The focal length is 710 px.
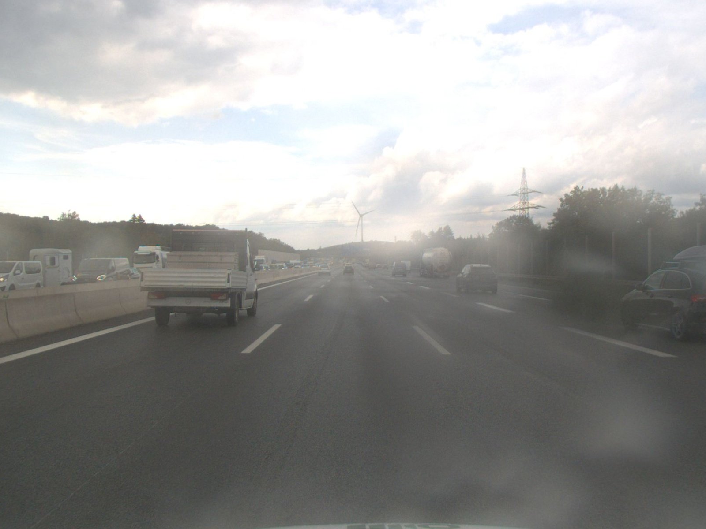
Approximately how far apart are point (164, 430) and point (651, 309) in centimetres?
1340

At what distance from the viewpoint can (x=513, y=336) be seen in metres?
15.2

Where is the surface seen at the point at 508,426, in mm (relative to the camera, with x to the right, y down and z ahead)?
(1450, 1441, 6615)

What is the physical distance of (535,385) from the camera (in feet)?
29.3

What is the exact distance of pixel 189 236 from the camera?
1742cm

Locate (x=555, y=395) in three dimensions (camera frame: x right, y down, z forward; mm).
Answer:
(2367, 1460, 8298)

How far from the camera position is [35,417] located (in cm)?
701

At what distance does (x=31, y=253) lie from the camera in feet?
141

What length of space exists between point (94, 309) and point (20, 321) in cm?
421

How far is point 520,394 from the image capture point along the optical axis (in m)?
8.24

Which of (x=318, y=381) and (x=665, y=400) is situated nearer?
(x=665, y=400)

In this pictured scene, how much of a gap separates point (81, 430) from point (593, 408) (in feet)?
16.5

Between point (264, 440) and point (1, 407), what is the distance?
3.12 meters

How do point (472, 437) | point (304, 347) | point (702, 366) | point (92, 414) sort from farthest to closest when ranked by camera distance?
point (304, 347)
point (702, 366)
point (92, 414)
point (472, 437)

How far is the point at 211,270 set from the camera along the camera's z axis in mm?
14723

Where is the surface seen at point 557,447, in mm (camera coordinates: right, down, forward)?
(1727, 1478, 6011)

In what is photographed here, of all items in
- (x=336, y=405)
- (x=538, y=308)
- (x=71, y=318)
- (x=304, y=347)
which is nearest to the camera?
(x=336, y=405)

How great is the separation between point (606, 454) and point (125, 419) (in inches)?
171

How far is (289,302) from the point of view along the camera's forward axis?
2803 cm

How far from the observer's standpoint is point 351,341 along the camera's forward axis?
46.0 ft

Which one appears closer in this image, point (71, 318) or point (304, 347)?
point (304, 347)

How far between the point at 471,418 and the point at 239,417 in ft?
7.46

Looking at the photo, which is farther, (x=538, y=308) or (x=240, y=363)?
(x=538, y=308)
